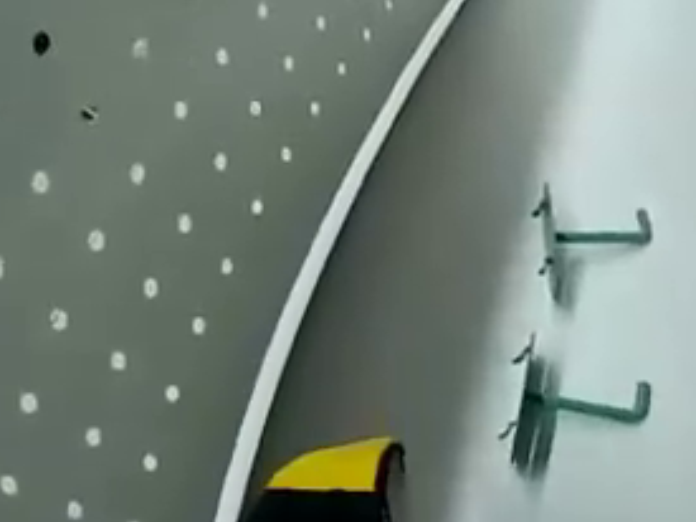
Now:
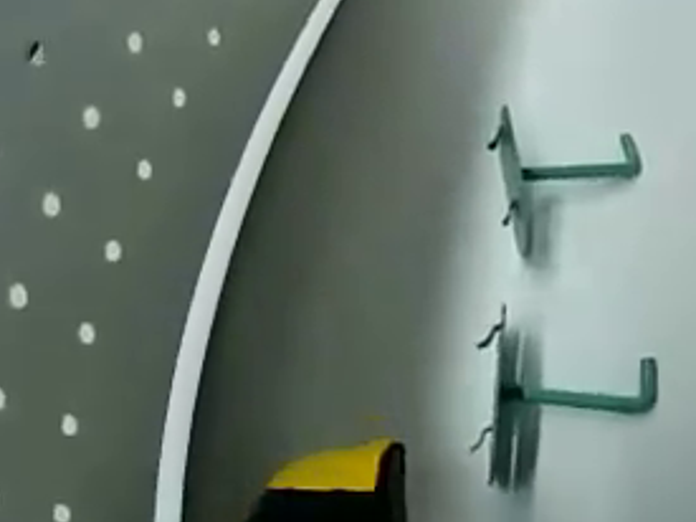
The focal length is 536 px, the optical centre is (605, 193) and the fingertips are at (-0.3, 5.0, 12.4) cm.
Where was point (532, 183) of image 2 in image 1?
[564, 245]
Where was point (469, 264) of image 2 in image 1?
[512, 310]
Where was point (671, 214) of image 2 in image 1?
[676, 272]
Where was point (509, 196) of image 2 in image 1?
[546, 254]
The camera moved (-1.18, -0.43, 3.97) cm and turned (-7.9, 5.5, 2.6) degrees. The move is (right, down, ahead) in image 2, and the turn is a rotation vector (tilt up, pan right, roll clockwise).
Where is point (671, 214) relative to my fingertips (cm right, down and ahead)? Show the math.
Same point in image 1: (676, 272)
Lens distortion: small
With the camera's turn undone = (676, 272) rotated by (7.9, -5.5, -2.6) degrees = (625, 195)
Disparity in x = 625 - 671 = -46 px
Pixels from centre = 625 - 605 = 20 px
Depth = (focal length * move right - pixels from centre * move ahead) / disparity = (536 * (-1.18) - 20 * 3.97) / (-46) = (-632.48 - 79.4) / (-46) = -711.88 / (-46) = 15.5 cm
Right of the camera = (x - centre x) * depth / focal length = (671 - 605) * 15.5 / 536 = 1.9 cm
Down from the camera = (y - centre y) * depth / focal length = (214 - 193) * 15.5 / 536 = 0.6 cm
Offset = (right, down, depth) - fingertips = (1.9, 0.6, 15.5) - (-0.3, 5.0, 12.4) = (2.2, -4.4, 3.1) cm
Is that point where the fingertips would close? no
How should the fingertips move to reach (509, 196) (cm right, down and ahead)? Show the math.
Same point in image 1: (546, 254)
Lens distortion: small
With the camera's turn undone = (546, 254) rotated by (7.9, -5.5, -2.6) degrees = (495, 184)
Disparity in x = 495 - 509 = -14 px
Pixels from centre = 495 - 605 = -110 px
Depth = (focal length * move right - pixels from centre * move ahead) / disparity = (536 * (-1.18) - (-110) * 3.97) / (-14) = (-632.48 - (-436.7)) / (-14) = -195.78 / (-14) = 14.0 cm
Right of the camera = (x - centre x) * depth / focal length = (509 - 605) * 14.0 / 536 = -2.5 cm
Down from the camera = (y - centre y) * depth / focal length = (196 - 193) * 14.0 / 536 = 0.1 cm
Offset = (right, down, depth) - fingertips = (-2.5, 0.1, 14.0) - (-0.3, 5.0, 12.4) = (-2.2, -4.9, 1.6) cm
Is that point where the fingertips would close? no
